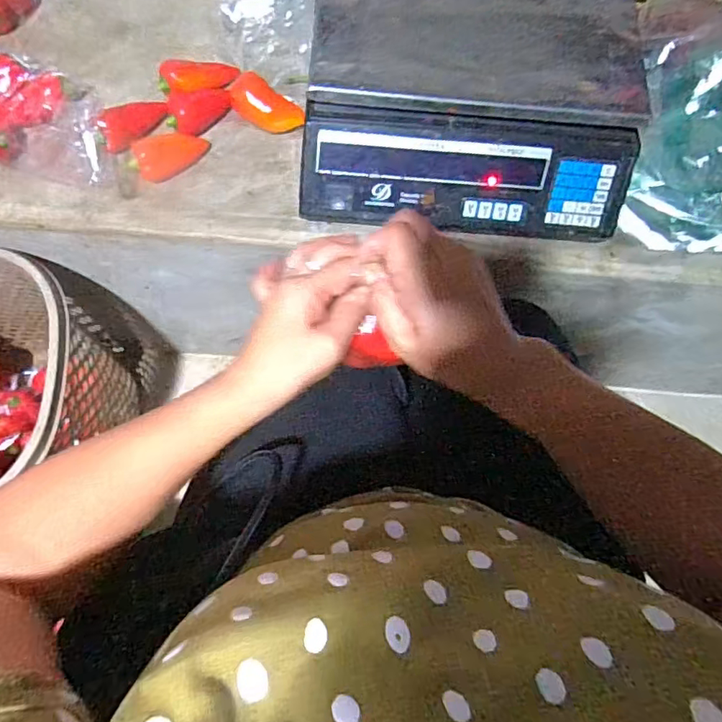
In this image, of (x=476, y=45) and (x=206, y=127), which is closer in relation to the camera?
(x=476, y=45)

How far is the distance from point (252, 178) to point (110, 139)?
16.5cm

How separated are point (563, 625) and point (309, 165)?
45.4 cm

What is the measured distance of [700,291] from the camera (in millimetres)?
639

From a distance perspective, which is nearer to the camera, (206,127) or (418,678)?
(418,678)

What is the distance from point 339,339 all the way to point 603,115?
39.3 centimetres

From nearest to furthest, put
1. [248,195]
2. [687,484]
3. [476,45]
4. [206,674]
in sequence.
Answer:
[206,674], [687,484], [476,45], [248,195]

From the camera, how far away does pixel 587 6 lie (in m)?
0.530

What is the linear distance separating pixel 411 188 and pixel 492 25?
6.90 inches

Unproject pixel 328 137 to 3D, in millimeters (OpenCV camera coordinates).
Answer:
(-35, -228, 507)

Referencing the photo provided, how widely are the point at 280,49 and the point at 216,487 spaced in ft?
1.786

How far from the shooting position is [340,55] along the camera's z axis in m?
0.490

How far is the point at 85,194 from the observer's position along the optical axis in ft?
1.799

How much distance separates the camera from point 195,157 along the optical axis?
0.572 metres

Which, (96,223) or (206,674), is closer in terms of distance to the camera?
(206,674)

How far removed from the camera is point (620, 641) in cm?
20.4

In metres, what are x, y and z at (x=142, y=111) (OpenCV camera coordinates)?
(-0.253, -0.288, 0.555)

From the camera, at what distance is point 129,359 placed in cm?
94.1

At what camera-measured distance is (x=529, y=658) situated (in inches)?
8.04

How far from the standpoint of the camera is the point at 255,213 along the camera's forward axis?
559mm

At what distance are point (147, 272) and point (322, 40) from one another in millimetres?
355

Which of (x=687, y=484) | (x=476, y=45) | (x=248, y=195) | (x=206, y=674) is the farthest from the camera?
(x=248, y=195)

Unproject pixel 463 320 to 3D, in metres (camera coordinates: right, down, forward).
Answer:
(0.055, -0.024, 0.292)
